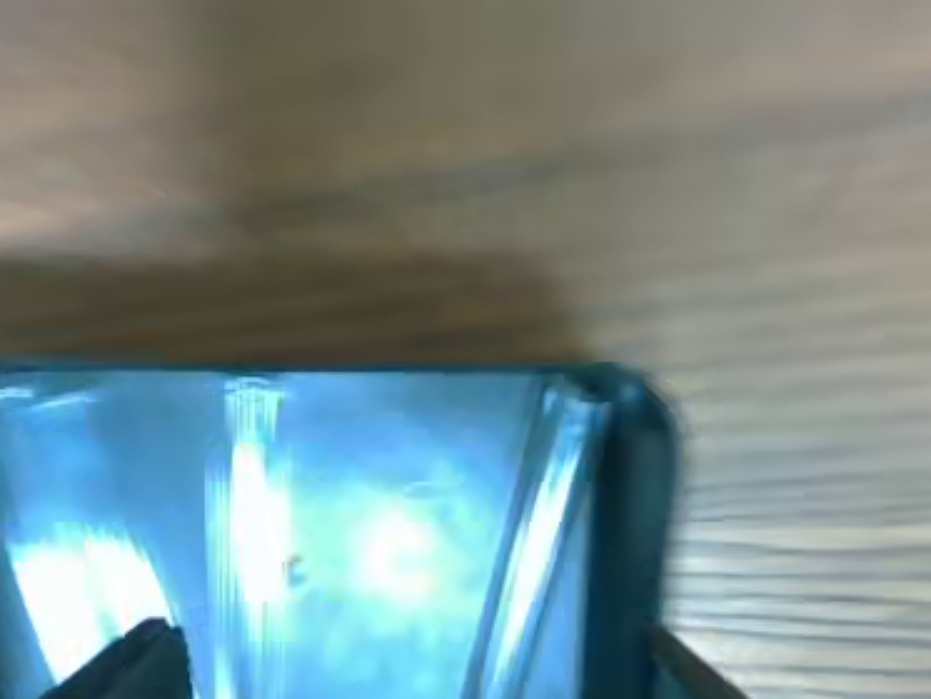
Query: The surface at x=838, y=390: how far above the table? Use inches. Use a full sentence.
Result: Measured up from the table, the surface at x=838, y=390 is at 0.0 in.
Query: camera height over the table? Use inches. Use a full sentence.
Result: The lens's height over the table is 8.5 in.
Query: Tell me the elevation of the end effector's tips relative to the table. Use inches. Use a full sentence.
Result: The tool tip's height over the table is 4.9 in.
